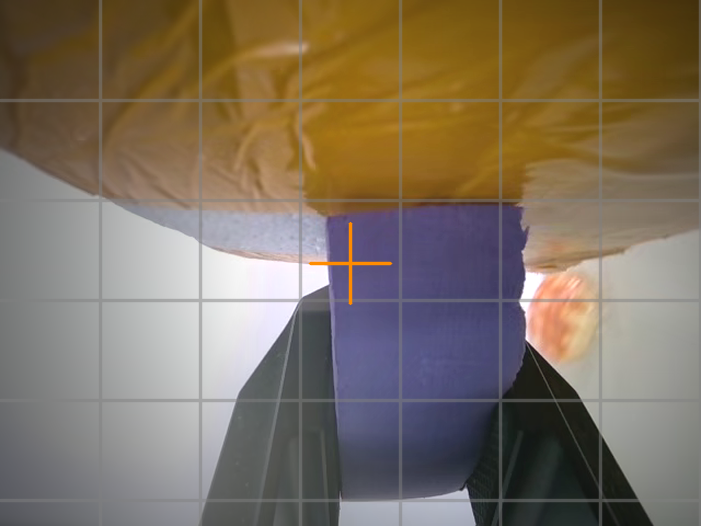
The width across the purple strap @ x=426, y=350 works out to 3 cm.
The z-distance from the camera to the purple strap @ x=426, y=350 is 6 cm.
